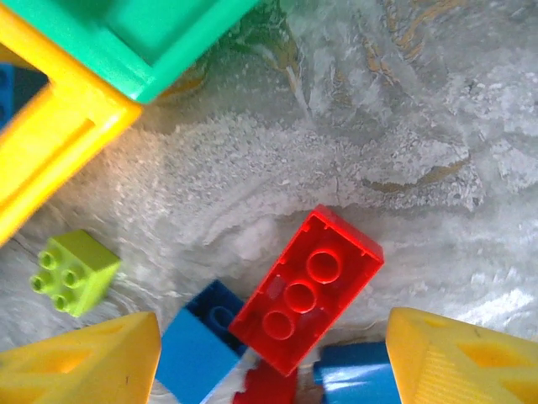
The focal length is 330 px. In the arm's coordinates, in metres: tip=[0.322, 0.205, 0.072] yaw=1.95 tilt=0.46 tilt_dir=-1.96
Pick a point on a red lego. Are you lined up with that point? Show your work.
Red lego: at (329, 260)
Where the gripper would land: (304, 282)
Error right in the image ≈ 0.010 m
Error up in the image ≈ 0.008 m
Image right, in the arm's axes = (cos(yaw), sin(yaw)) = (cos(1.95), sin(1.95)) = (-0.370, 0.929)
Image up, in the arm's axes = (-sin(yaw), cos(yaw)) = (-0.929, -0.370)
Move = error right × image right + error up × image up = 0.010 × (-0.370, 0.929) + 0.008 × (-0.929, -0.370) = (-0.011, 0.006) m
New position = tip + move = (0.322, 0.205) + (-0.011, 0.006) = (0.311, 0.211) m
Distance to move = √((-0.011)² + 0.006²) = 0.013 m
Lined up (within 0.02 m)? 0.013 < 0.02, so yes
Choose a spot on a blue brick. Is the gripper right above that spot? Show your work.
Blue brick: at (200, 353)
Where the gripper would land: (304, 282)
Error right in the image ≈ -0.040 m
Error up in the image ≈ -0.030 m
Image right, in the arm's axes = (cos(yaw), sin(yaw)) = (cos(1.95), sin(1.95)) = (-0.370, 0.929)
Image up, in the arm's axes = (-sin(yaw), cos(yaw)) = (-0.929, -0.370)
Move = error right × image right + error up × image up = -0.040 × (-0.370, 0.929) + (-0.030) × (-0.929, -0.370) = (0.043, -0.026) m
New position = tip + move = (0.322, 0.205) + (0.043, -0.026) = (0.365, 0.179) m
Distance to move = √(0.043² + (-0.026)²) = 0.050 m
Lined up (within 0.02 m)? 0.050 ≥ 0.02, so no
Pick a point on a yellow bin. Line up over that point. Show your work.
Yellow bin: at (77, 114)
Where the gripper would land: (304, 282)
Error right in the image ≈ -0.081 m
Error up in the image ≈ 0.066 m
Image right, in the arm's axes = (cos(yaw), sin(yaw)) = (cos(1.95), sin(1.95)) = (-0.370, 0.929)
Image up, in the arm's axes = (-sin(yaw), cos(yaw)) = (-0.929, -0.370)
Move = error right × image right + error up × image up = -0.081 × (-0.370, 0.929) + 0.066 × (-0.929, -0.370) = (-0.031, -0.100) m
New position = tip + move = (0.322, 0.205) + (-0.031, -0.100) = (0.291, 0.105) m
Distance to move = √((-0.031)² + (-0.100)²) = 0.105 m
Lined up to begin with (within 0.02 m)? 0.105 ≥ 0.02, so no
